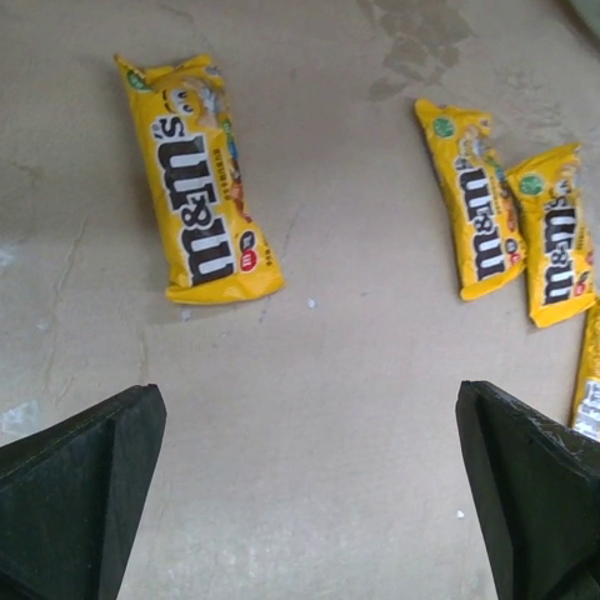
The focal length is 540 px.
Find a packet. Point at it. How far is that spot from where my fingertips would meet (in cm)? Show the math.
Where the fingertips would meet: pixel (311, 396), depth ≈ 14.8 cm
Packet: pixel (219, 253), depth ≈ 26.1 cm
Ahead = object depth - fingertip depth = 26.1 - 14.8 = 11.3 cm
Right of the fingertips ≈ -5.0 cm
Down from the fingertips ≈ -5.0 cm
Total distance = sqrt(ahead^2 + right^2 + down^2) = sqrt(11.3^2 + (-5.0)^2 + (-5.0)^2) = 13.3 cm
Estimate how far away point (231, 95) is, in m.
0.294
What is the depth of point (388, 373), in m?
0.323
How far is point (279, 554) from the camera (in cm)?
27.9
